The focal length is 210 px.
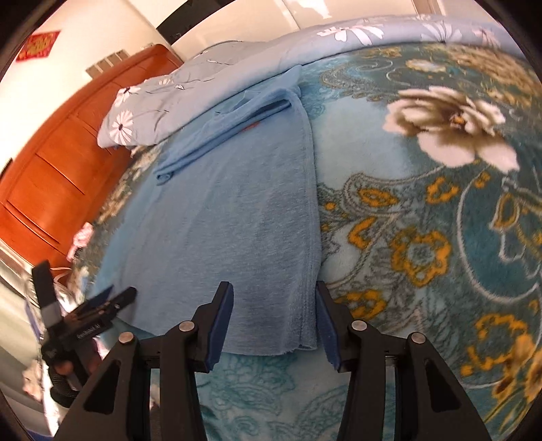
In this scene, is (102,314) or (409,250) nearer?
(409,250)

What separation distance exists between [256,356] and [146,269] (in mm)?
198

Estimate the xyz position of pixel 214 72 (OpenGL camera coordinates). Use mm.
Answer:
(-276, 805, -785)

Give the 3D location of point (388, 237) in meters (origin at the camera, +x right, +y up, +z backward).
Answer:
(0.073, -0.002, -0.114)

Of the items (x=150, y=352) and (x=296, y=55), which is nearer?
(x=150, y=352)

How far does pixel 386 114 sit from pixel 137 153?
3.602 ft

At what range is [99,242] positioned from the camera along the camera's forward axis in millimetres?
485

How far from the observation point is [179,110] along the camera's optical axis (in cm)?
61.3

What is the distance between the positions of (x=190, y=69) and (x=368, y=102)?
1060 millimetres

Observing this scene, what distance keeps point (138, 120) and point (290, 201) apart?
2.853 feet

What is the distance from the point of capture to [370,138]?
6.35 inches

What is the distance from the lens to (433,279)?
0.088m

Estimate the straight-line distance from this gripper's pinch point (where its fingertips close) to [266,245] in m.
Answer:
0.039

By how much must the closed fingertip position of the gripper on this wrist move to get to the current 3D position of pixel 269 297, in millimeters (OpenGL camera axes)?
(-2, -5, -4)

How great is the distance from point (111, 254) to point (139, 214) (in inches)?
4.50

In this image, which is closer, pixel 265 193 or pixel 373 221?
pixel 373 221

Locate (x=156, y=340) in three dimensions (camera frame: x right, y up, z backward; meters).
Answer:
(-0.047, -0.044, -0.070)

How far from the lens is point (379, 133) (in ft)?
0.521

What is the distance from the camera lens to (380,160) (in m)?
0.144

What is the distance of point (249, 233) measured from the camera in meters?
0.171

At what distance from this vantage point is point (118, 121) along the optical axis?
25.05 inches

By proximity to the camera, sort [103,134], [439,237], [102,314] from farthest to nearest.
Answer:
[103,134], [102,314], [439,237]

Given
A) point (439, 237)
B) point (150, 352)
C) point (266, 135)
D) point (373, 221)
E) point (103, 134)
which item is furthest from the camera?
point (103, 134)

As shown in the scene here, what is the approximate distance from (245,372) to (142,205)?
40.8 cm

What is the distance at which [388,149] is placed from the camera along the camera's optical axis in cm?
14.5

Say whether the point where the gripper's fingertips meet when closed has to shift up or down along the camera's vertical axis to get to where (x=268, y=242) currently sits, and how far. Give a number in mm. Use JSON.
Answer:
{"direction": "up", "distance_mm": 31}

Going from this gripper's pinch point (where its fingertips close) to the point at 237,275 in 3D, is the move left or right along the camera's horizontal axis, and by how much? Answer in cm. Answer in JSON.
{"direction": "left", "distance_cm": 2.6}
